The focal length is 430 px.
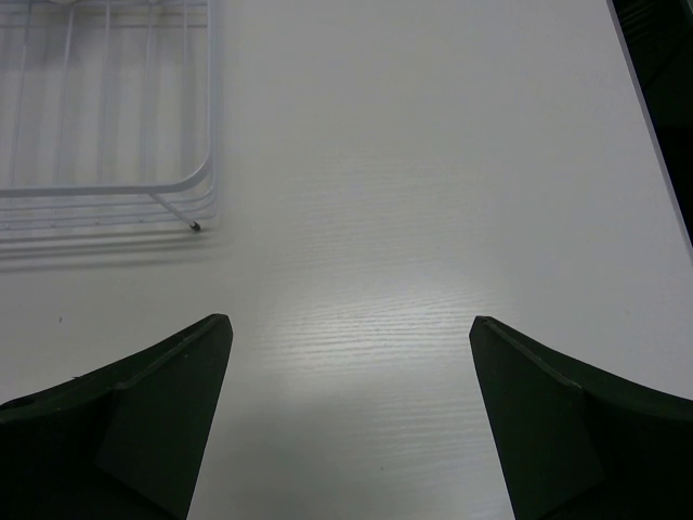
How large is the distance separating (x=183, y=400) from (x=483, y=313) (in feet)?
0.862

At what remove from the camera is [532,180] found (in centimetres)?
36.4

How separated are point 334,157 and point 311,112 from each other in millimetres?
46

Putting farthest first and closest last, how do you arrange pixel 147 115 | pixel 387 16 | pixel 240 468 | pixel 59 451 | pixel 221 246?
pixel 387 16, pixel 147 115, pixel 221 246, pixel 240 468, pixel 59 451

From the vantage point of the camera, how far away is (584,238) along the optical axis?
35.5 centimetres

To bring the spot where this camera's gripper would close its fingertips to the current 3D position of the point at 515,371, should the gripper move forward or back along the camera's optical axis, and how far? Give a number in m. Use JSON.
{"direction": "back", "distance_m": 0.041}

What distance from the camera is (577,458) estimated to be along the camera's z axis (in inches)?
3.08

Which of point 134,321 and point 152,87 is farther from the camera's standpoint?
point 152,87

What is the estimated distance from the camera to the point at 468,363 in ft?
1.042

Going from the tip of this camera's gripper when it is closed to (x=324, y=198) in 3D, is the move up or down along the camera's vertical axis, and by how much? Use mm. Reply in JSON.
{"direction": "up", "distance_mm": 75}

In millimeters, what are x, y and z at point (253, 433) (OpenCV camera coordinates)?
(-69, 115, 291)

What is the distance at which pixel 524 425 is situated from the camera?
0.102 metres

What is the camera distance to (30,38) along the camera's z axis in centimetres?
35.3

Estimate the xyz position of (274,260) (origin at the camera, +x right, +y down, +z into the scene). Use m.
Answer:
(-0.061, -0.004, 0.324)

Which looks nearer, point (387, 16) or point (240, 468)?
point (240, 468)

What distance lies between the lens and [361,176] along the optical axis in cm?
34.9

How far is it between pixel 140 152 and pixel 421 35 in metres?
0.270

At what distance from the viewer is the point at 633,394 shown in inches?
3.08

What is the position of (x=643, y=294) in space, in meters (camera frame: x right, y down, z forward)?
(0.238, 0.024, 0.347)

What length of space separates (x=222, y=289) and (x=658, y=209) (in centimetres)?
37.5

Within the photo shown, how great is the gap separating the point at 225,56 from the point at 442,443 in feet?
1.179

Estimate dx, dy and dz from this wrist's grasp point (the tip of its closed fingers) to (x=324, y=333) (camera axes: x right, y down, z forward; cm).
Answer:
(-1.9, 2.8, 16.4)

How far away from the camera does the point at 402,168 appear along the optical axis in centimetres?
35.5

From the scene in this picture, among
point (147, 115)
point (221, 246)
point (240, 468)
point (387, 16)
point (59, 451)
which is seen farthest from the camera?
point (387, 16)

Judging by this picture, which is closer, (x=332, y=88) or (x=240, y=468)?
(x=240, y=468)

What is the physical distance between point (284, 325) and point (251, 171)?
4.97 inches

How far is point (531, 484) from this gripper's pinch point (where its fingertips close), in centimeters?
7.3
